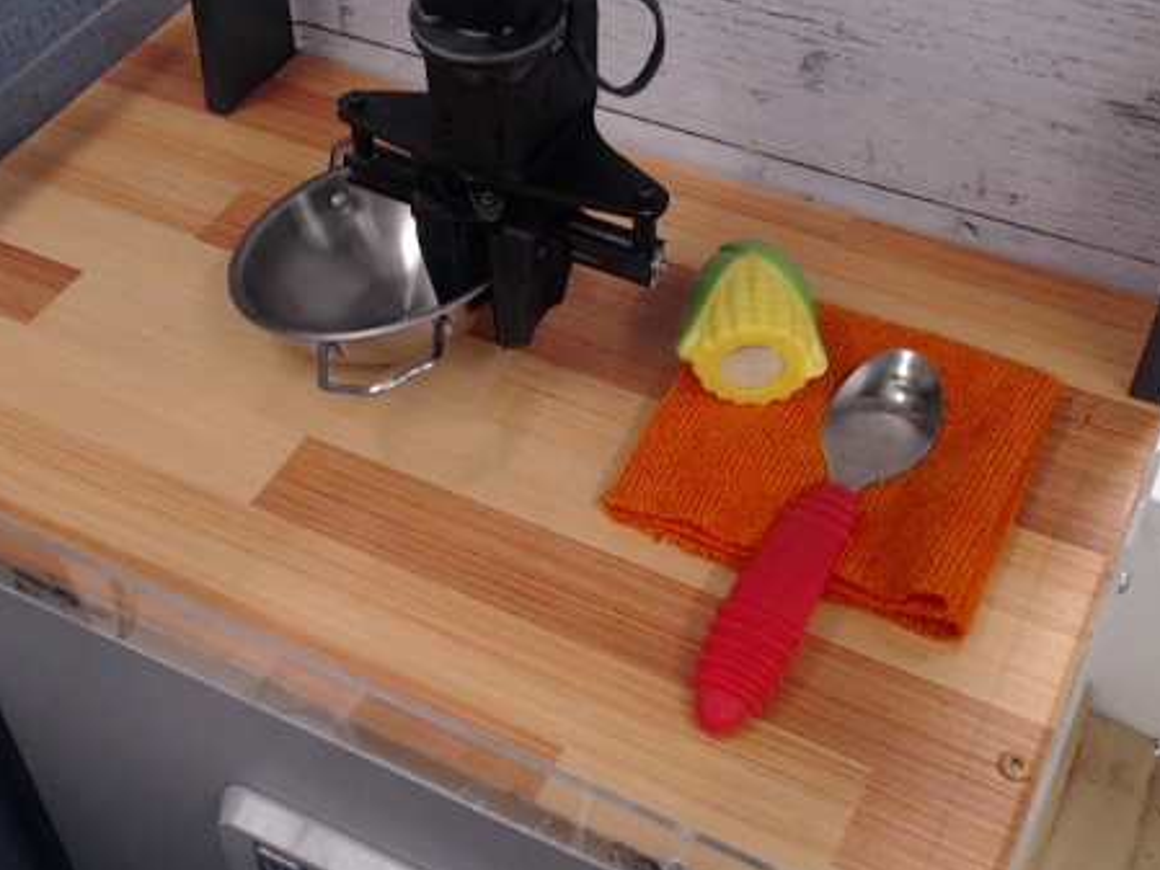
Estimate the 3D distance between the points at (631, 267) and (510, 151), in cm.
4.7
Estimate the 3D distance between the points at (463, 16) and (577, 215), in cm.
7.2
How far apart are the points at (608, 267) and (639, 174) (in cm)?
2.8
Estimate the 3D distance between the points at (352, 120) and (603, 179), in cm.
7.7
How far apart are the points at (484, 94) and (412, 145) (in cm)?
3.8
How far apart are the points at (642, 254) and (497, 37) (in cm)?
7.4
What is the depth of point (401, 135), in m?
0.441
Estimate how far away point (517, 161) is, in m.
0.419
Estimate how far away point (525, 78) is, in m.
0.405
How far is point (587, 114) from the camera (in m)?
0.443
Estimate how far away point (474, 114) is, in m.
0.414
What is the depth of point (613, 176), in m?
0.424
